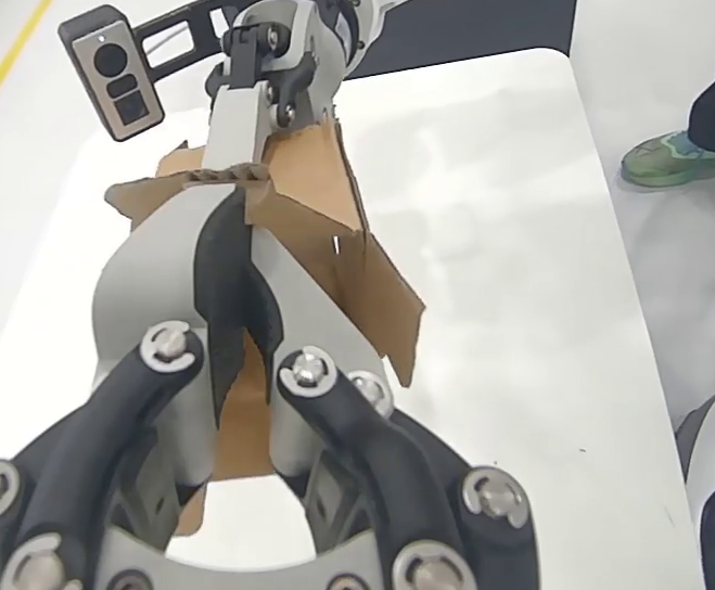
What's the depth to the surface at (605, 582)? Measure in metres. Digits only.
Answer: 0.347
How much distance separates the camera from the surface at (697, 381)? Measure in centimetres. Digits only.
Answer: 106.2
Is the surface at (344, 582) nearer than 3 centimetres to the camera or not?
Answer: no
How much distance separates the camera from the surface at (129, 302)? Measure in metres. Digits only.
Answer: 0.092
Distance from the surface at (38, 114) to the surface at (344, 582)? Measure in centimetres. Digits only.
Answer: 230.8
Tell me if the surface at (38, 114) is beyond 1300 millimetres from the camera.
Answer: yes
